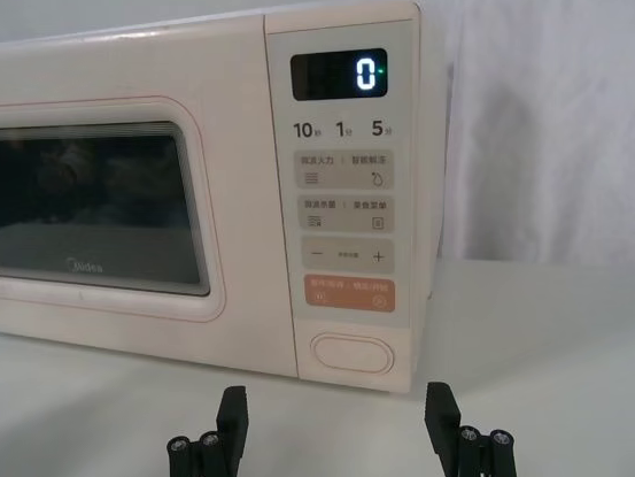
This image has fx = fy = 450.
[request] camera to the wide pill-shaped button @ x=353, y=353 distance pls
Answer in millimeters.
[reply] 305
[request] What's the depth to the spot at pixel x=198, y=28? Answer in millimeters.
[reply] 258
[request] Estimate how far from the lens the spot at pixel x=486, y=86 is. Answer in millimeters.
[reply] 538
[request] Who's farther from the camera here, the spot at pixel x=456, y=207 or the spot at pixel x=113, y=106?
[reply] spot at pixel x=456, y=207
